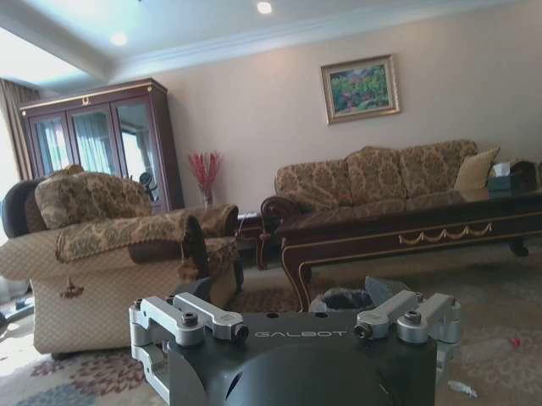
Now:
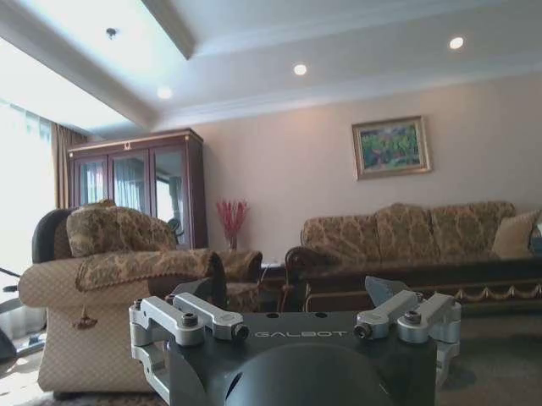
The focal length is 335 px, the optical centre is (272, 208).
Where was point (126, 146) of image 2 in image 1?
[84, 101]
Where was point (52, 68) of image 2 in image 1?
out of view
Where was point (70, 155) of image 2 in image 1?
[23, 113]
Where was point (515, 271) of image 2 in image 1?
[470, 213]
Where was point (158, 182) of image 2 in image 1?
[124, 135]
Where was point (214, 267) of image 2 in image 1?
[192, 229]
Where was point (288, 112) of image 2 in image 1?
[254, 55]
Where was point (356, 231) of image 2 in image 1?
[329, 176]
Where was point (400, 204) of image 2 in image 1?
[370, 147]
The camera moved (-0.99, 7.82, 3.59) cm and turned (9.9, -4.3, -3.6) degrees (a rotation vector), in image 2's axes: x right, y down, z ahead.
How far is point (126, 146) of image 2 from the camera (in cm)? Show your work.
Match in image 1: (84, 101)
Lens distortion: small
Without the rotation = (84, 101) rotated by (-9.9, 4.3, 3.6) degrees = (127, 155)
Shift in y = 155 - 146 = 9 px, too small to triangulate
Depth ~ 368.6 cm
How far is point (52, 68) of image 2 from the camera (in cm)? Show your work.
Match in image 1: out of view, so can't triangulate
Depth ~ 268.7 cm
